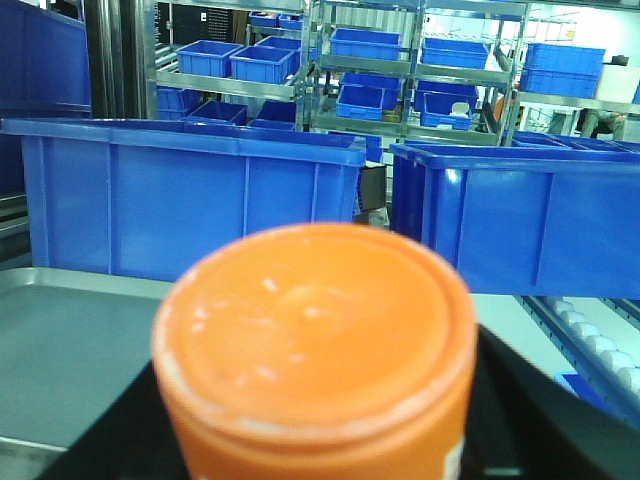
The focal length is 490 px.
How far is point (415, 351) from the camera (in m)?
0.071
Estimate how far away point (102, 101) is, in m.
0.944
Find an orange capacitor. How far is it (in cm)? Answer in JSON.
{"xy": [315, 340], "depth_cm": 7.4}
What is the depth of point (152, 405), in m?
0.085
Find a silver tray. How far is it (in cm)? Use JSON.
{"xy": [71, 331], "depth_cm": 42.2}
